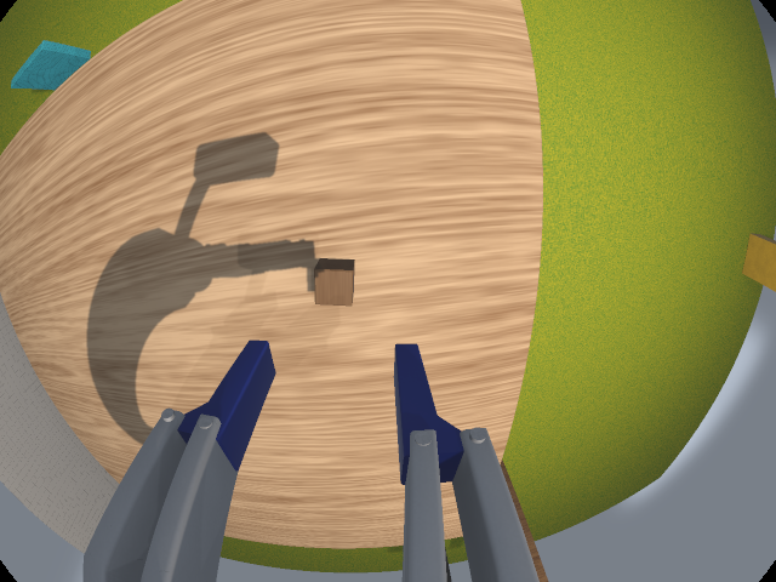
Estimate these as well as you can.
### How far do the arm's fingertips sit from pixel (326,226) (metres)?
roughly 0.177 m

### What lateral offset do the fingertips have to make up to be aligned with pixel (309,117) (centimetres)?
left: 4.2 cm

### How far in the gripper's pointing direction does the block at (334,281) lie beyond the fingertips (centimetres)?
roughly 13.8 cm

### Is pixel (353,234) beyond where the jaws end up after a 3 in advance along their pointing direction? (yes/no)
yes

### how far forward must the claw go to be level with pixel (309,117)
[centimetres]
roughly 17.7 cm

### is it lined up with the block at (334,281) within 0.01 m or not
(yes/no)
no

